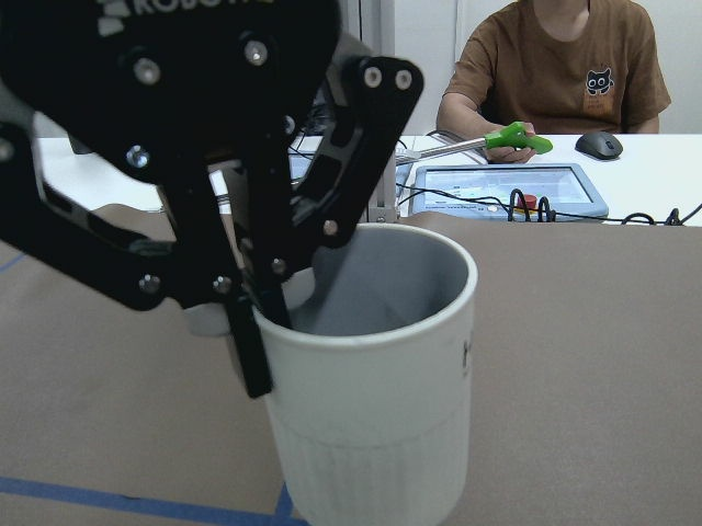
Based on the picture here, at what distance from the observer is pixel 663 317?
0.430m

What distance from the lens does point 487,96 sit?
1.388m

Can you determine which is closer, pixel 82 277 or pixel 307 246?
pixel 82 277

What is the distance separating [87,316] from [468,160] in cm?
81.5

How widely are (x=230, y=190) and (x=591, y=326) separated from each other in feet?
1.188

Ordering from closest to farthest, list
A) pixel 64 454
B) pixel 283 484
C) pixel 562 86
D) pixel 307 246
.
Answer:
pixel 307 246, pixel 283 484, pixel 64 454, pixel 562 86

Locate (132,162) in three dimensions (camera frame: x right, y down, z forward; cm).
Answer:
(-5.8, -2.6, 13.3)

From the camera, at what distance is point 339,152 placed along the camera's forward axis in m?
0.171

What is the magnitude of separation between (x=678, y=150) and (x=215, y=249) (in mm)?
1189

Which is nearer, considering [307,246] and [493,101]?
[307,246]

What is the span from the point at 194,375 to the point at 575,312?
0.324 metres

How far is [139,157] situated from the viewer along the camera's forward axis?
133 millimetres

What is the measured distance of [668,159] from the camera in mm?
1025

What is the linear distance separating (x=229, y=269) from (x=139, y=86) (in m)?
0.059

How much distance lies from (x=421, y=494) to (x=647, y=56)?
1.431 meters

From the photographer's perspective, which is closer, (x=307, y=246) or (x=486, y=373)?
(x=307, y=246)

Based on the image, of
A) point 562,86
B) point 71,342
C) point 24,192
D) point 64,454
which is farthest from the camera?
point 562,86

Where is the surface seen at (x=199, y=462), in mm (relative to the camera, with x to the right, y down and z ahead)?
(-99, 130, 327)

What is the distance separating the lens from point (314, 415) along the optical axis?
173 mm

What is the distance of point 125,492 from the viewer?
31.0 cm

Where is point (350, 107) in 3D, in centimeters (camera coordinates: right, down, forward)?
(-0.1, -5.0, 16.4)

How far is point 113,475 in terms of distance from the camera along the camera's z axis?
32.2 cm

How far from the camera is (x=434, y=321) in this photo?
16.3cm
